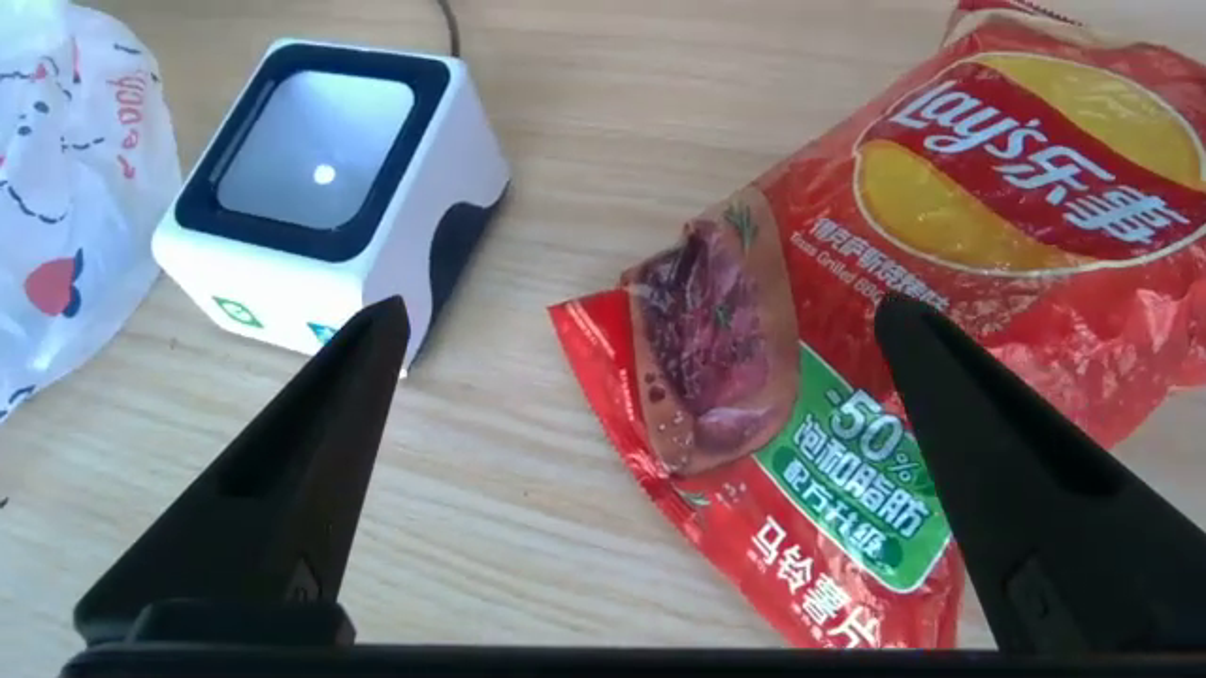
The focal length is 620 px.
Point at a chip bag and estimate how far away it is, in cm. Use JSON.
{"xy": [999, 198], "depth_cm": 15.7}
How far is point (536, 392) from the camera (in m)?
0.241
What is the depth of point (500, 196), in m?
0.283
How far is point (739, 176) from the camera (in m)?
0.276
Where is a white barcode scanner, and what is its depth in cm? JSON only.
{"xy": [332, 209], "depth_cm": 22.0}
